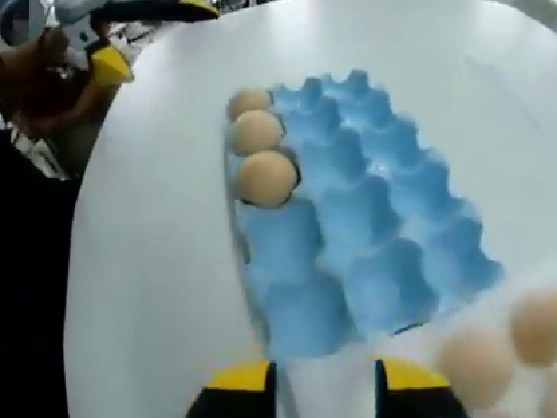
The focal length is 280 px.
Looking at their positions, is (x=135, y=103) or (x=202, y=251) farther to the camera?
(x=135, y=103)

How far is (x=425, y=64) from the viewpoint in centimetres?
30.5

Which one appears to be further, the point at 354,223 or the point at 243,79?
the point at 243,79

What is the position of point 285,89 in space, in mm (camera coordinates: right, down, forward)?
(4, -118, 261)

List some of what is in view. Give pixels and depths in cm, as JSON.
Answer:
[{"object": "egg tray", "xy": [348, 227], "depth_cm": 16.6}, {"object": "loose eggs", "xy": [546, 328], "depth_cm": 8.2}]

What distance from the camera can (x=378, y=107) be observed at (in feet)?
0.743

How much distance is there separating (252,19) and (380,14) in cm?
27.1

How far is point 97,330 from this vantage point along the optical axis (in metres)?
0.196

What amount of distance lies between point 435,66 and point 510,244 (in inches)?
10.50

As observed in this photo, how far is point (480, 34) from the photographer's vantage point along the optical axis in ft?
1.199

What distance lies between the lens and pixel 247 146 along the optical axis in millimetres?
198

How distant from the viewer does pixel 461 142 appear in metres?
0.219

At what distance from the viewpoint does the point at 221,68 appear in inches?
15.14

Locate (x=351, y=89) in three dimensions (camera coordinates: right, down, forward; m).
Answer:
(0.069, -0.121, 0.257)

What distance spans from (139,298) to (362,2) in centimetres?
69.4

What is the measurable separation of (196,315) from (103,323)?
0.331 feet

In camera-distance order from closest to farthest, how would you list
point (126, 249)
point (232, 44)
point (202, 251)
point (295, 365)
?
point (295, 365) → point (202, 251) → point (126, 249) → point (232, 44)

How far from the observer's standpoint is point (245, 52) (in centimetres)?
40.3
